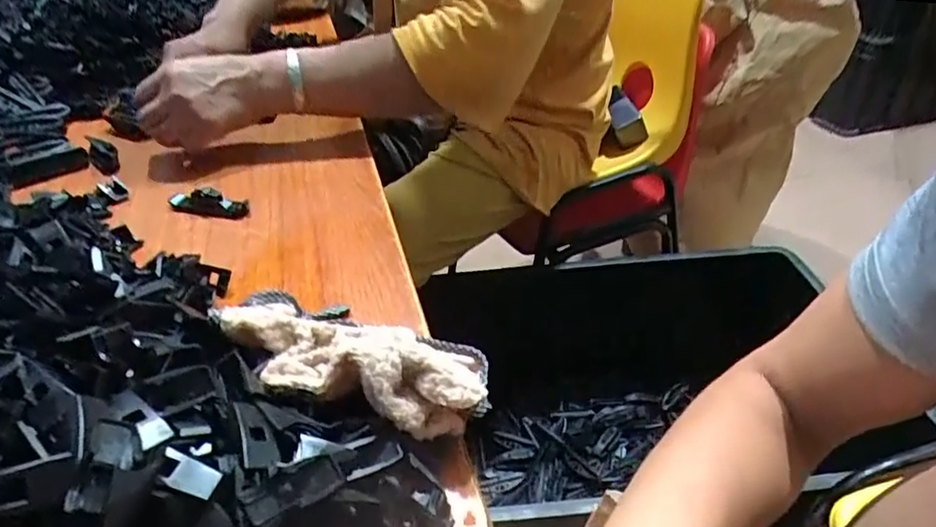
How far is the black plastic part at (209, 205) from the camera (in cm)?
51.7
